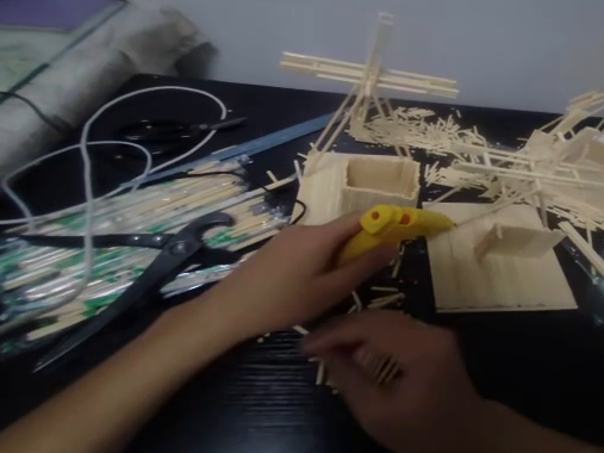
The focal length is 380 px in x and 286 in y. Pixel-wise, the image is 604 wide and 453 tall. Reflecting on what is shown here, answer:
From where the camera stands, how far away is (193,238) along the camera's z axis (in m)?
0.43

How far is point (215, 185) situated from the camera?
0.49 metres

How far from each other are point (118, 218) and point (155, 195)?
4.2cm

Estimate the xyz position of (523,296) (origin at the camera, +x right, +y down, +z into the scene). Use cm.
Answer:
(22.5, 10.2, 37.0)

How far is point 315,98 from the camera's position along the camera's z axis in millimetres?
637

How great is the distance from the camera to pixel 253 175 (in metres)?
0.51

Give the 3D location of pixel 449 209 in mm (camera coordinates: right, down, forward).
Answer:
(170, -21, 428)

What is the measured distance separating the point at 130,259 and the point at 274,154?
21.2 cm

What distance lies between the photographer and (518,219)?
42.4 centimetres

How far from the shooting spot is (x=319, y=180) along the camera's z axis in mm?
485

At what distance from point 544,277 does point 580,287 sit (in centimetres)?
4.4

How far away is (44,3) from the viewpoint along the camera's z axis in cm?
64.9

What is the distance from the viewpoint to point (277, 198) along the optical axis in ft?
1.56

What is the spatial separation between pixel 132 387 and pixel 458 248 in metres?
0.30

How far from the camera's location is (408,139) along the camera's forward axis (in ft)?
1.72

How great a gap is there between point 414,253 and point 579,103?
0.34m

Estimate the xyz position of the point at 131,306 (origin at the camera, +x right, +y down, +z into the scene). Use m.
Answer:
(-0.131, 0.083, 0.406)
